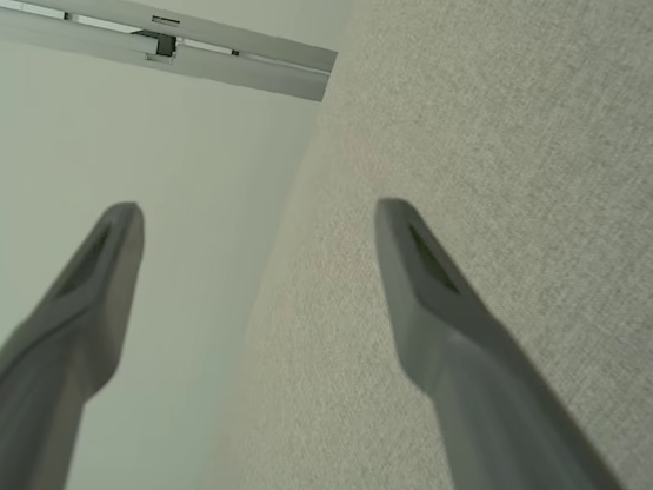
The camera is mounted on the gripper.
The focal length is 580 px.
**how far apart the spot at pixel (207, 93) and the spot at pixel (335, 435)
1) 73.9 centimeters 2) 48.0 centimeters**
2

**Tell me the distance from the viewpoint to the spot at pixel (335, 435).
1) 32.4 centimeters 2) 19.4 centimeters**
1

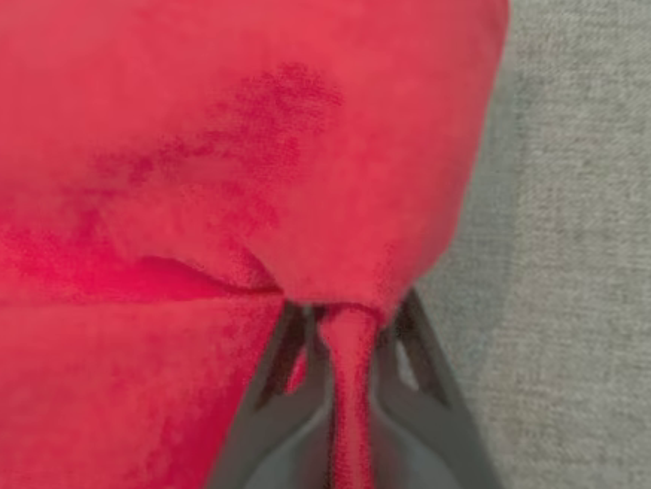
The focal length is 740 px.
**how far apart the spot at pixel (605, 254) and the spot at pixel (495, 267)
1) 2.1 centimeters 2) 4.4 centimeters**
1

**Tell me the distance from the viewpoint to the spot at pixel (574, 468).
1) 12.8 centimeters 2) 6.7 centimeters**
1

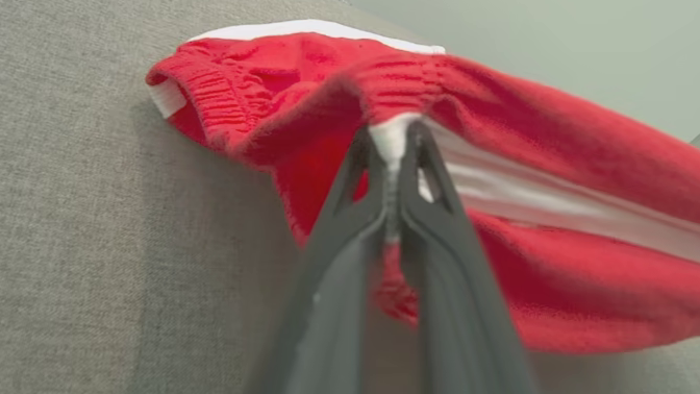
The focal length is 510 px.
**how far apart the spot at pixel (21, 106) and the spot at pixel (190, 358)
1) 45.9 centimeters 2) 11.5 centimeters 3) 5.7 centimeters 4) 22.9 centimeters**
2

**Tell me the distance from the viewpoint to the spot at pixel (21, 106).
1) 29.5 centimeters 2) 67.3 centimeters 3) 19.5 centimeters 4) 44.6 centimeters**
3

